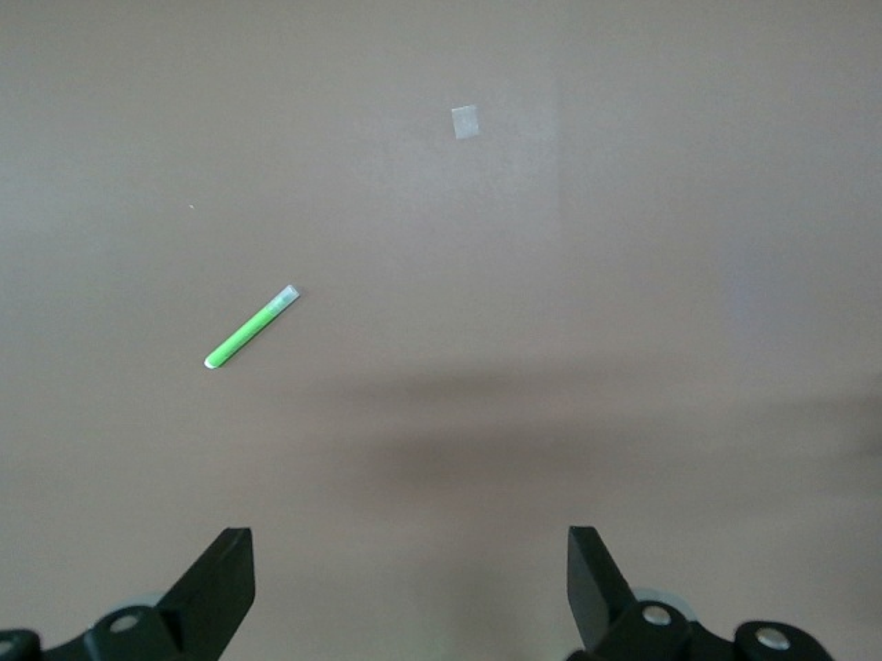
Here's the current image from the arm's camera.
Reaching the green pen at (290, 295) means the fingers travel 15.7 cm to the left, 7.0 cm up and 41.5 cm forward.
